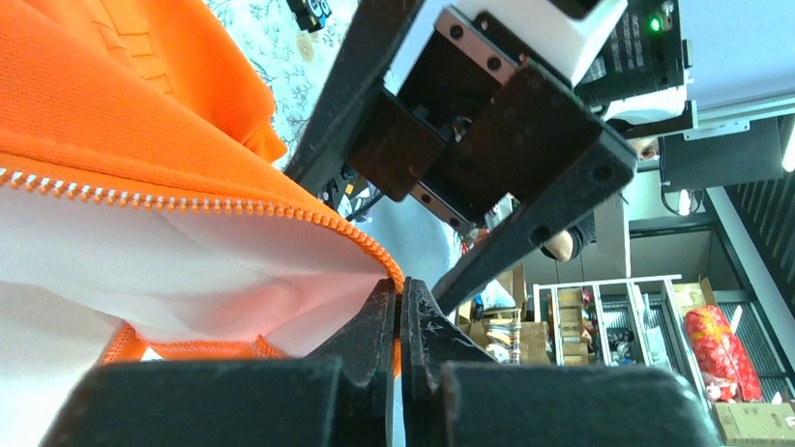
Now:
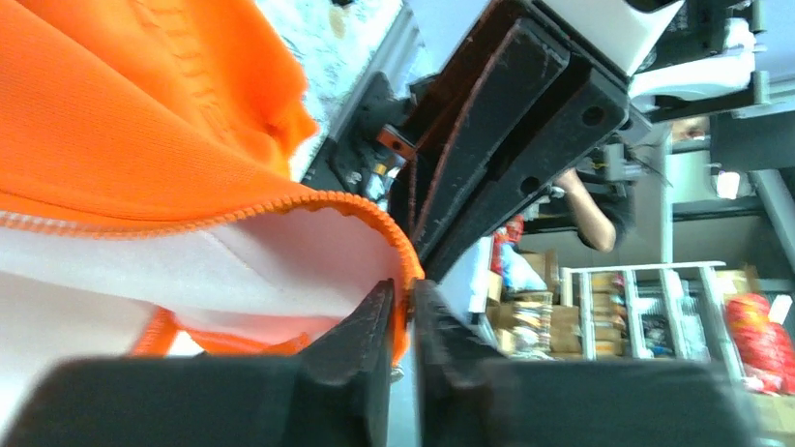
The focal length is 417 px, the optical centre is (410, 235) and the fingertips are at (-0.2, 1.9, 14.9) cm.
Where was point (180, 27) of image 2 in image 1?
[145, 48]
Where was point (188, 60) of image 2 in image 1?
[153, 80]
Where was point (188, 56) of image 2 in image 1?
[153, 77]
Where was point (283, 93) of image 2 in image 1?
[252, 114]
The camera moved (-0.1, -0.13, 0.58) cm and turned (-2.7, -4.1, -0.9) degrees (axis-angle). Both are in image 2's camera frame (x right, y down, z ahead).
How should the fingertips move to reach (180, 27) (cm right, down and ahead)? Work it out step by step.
Same point in image 1: (145, 48)
Lens distortion: small
With the camera's turn undone = (145, 48) rotated by (2.7, 4.1, 0.9) degrees = (183, 28)
Parallax in x = 183 - 180 = 3 px, too small to triangulate
Depth ≈ 27.7 cm
Right of the camera ≈ -15.5 cm
Down from the camera ≈ -14.0 cm
From the fingertips = (right, down, depth) - fingertips = (-15.5, -14.0, 27.7) - (-0.2, 1.9, 14.9) = (-15.3, -15.9, 12.8) cm
If I closed now, would that point be between the fingertips? no
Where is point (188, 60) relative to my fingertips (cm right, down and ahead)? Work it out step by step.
Same point in image 1: (153, 80)
Lens distortion: small
With the camera's turn undone = (153, 80) rotated by (2.7, 4.1, 0.9) degrees = (191, 60)
Parallax in x = 191 - 188 = 3 px, too small to triangulate
Depth ≈ 27.8 cm
Right of the camera ≈ -15.0 cm
Down from the camera ≈ -11.8 cm
From the fingertips = (right, down, depth) - fingertips = (-15.0, -11.8, 27.8) - (-0.2, 1.9, 14.9) = (-14.8, -13.7, 12.9) cm
If I closed now, would that point be between the fingertips? no
